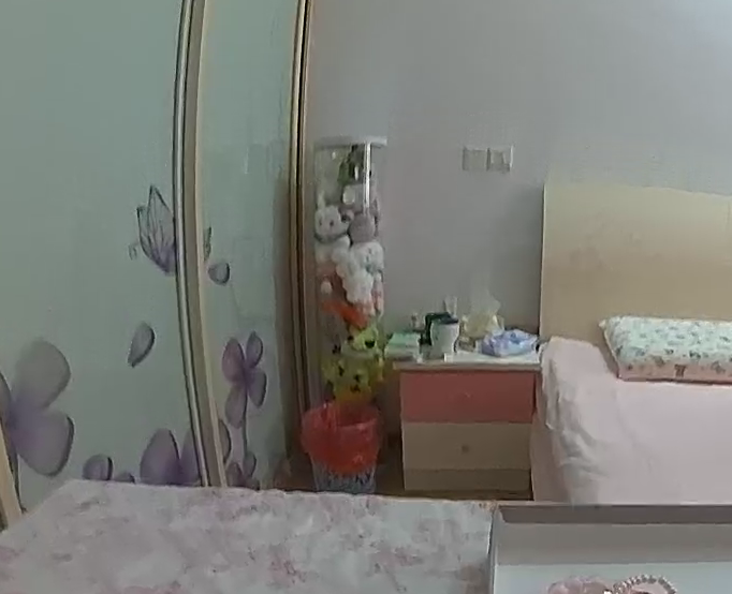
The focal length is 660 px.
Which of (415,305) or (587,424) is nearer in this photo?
(587,424)

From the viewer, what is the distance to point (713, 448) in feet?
4.239

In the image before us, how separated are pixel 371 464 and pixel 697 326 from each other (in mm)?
1167

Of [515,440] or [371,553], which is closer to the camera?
[371,553]

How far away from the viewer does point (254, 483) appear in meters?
1.982

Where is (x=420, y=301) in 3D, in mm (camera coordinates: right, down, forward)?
(196, 18, 2395)

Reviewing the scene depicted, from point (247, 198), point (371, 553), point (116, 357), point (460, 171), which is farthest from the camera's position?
point (460, 171)

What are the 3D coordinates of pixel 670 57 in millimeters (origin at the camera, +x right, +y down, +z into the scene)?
(1019, -921, 2112)

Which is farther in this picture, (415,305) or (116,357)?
(415,305)

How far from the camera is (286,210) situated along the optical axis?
7.686 ft

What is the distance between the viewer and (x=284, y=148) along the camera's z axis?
2.295 meters

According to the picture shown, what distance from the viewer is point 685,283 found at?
212.1cm

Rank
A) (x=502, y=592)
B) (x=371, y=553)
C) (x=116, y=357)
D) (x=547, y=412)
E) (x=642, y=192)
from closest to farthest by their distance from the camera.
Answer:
(x=502, y=592), (x=371, y=553), (x=116, y=357), (x=547, y=412), (x=642, y=192)

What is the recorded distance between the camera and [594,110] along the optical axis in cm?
219.4

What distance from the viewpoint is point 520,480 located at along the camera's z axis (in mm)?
2042

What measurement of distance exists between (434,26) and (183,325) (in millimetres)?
1393

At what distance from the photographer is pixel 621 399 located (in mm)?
1623

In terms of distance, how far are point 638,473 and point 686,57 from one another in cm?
164.9

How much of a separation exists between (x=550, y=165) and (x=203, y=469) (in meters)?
1.513

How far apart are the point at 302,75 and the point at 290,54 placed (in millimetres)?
113

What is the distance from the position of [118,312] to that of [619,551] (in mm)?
1181

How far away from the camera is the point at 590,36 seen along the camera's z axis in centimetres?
216.4

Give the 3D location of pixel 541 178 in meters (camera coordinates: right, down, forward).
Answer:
(0.597, -0.431, 2.261)
